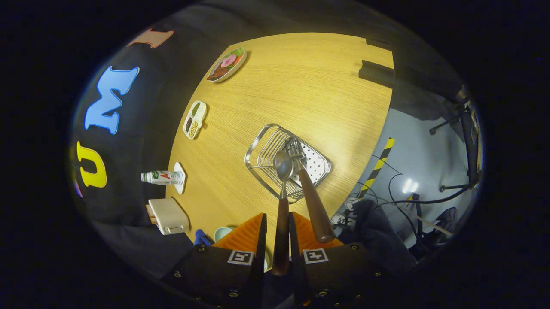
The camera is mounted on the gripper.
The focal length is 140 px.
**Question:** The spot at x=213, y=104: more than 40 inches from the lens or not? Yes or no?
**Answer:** No

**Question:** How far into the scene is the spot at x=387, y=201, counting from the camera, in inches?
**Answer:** The camera is 24.3 inches from the spot at x=387, y=201.

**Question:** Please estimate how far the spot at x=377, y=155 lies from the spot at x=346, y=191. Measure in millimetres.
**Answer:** I'd say 686 millimetres.

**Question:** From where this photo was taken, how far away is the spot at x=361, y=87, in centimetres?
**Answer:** It's about 19.9 centimetres away.

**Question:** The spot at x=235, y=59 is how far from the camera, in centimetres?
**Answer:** I'd say 39.7 centimetres.

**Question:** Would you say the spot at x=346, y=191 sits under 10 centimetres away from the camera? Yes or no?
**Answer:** No

